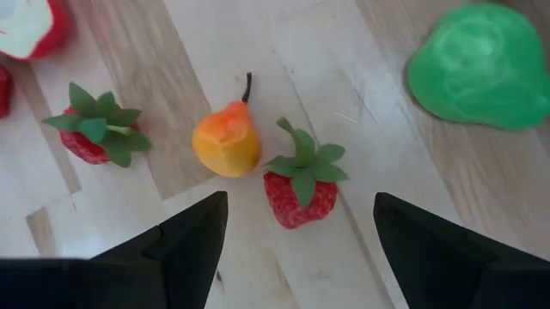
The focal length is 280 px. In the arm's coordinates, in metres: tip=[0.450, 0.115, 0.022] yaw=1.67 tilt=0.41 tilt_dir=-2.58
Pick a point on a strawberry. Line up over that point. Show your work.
Strawberry: at (302, 176)
Where the gripper would land: (302, 202)
Offset right in the picture ≈ 0.000 m
Offset up in the picture ≈ 0.010 m
Picture right, in the arm's axes = (cos(yaw), sin(yaw)) = (cos(1.67), sin(1.67)) = (-0.099, 0.995)
Picture up, in the arm's axes = (-sin(yaw), cos(yaw)) = (-0.995, -0.099)
Move = offset right · picture right + offset up · picture up = 0.000 · (-0.099, 0.995) + 0.010 · (-0.995, -0.099) = (-0.010, -0.001) m
New position = tip + move = (0.450, 0.115) + (-0.010, -0.001) = (0.440, 0.114) m
Distance to move = √((-0.010)² + (-0.001)²) = 0.010 m
Lined up before moving (within 0.02 m)? 0.010 < 0.02, so yes
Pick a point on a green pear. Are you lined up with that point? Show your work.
Green pear: at (478, 77)
Where the gripper would land: (302, 202)
Offset right in the picture ≈ 0.066 m
Offset up in the picture ≈ 0.049 m
Picture right, in the arm's axes = (cos(yaw), sin(yaw)) = (cos(1.67), sin(1.67)) = (-0.099, 0.995)
Picture up, in the arm's axes = (-sin(yaw), cos(yaw)) = (-0.995, -0.099)
Move = offset right · picture right + offset up · picture up = 0.066 · (-0.099, 0.995) + 0.049 · (-0.995, -0.099) = (-0.055, 0.061) m
New position = tip + move = (0.450, 0.115) + (-0.055, 0.061) = (0.395, 0.176) m
Distance to move = √((-0.055)² + 0.061²) = 0.082 m
Lined up (within 0.02 m)? 0.082 ≥ 0.02, so no
